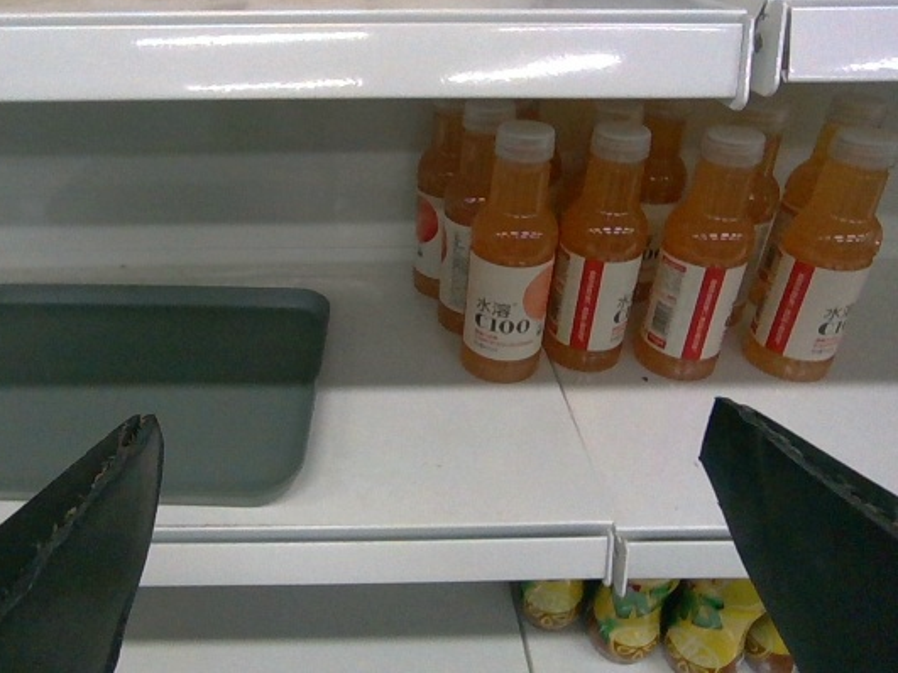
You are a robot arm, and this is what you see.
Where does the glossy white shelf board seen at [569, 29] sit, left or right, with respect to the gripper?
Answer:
Right for the glossy white shelf board seen at [569, 29].
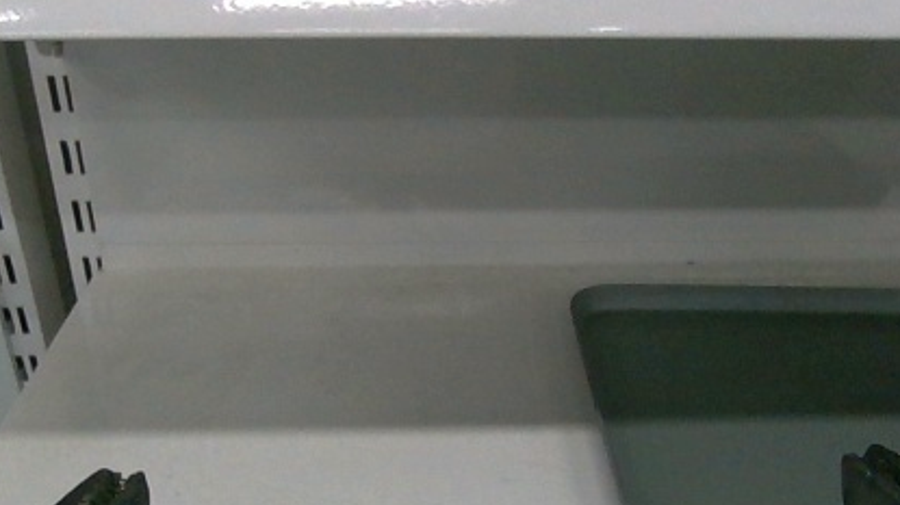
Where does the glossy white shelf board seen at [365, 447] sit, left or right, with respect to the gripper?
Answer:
Left for the glossy white shelf board seen at [365, 447].
